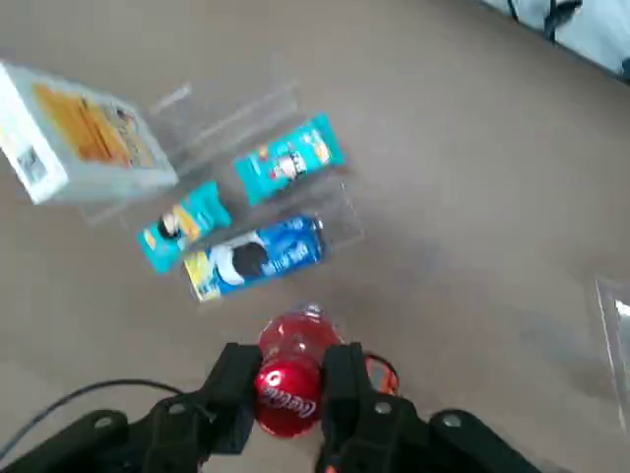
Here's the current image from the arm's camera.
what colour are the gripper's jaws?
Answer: black
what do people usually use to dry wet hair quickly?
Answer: a hair dryer
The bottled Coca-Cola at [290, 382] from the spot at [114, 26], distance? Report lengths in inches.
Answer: About 25.3 inches
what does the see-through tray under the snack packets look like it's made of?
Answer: clear plastic
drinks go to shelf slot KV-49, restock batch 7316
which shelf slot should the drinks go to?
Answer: the drinks should go to shelf slot KV-49.
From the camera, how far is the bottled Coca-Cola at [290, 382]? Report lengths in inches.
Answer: About 4.8 inches
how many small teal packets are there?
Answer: two
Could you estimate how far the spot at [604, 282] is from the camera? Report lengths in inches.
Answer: About 20.1 inches
